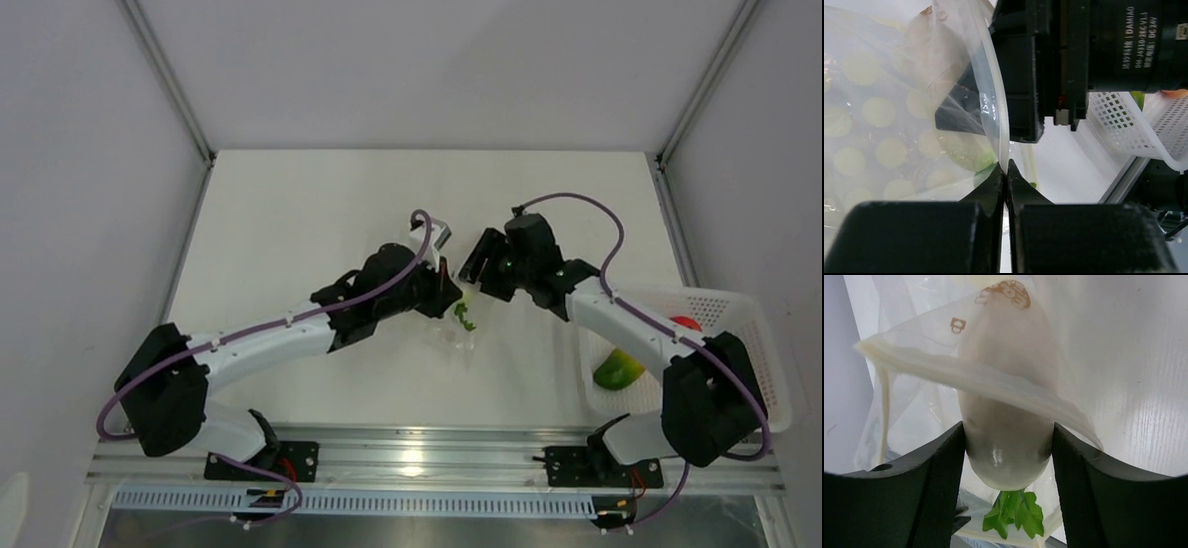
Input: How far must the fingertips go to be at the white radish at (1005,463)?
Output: 1.0 inches
